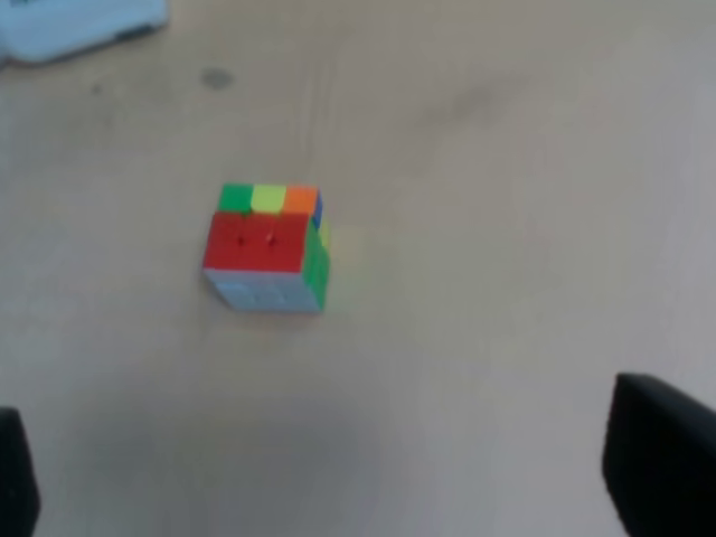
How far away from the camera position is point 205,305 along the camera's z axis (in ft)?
1.33

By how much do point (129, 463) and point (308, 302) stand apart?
0.13 m

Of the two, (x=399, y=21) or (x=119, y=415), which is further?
(x=399, y=21)

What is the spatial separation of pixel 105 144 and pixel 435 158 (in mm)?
222

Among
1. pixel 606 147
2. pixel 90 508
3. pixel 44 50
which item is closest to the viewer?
pixel 90 508

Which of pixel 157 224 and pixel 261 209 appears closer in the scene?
pixel 261 209

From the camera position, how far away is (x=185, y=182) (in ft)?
1.46

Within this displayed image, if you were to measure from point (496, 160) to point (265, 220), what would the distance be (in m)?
0.15

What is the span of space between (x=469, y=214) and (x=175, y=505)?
23.2 centimetres

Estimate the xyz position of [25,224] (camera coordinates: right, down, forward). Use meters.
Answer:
(-0.217, -0.037, 0.444)

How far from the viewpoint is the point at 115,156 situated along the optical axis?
1.513ft

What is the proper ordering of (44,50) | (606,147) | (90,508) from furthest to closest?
(44,50) > (606,147) > (90,508)

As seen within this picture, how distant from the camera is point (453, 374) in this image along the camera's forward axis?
1.221 feet

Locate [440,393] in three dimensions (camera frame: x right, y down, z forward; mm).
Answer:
(41, 59, 369)

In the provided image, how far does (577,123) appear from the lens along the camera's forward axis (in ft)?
1.43

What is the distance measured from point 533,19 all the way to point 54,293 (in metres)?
0.36

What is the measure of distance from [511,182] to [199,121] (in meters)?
0.21

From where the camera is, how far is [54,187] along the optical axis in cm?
45.5

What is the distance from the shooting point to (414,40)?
0.48 m

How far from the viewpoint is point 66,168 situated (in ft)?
1.51

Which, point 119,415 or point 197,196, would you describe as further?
point 197,196

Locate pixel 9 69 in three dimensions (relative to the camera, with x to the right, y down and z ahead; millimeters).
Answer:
(-259, -155, 506)

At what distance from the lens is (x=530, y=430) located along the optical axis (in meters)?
0.35
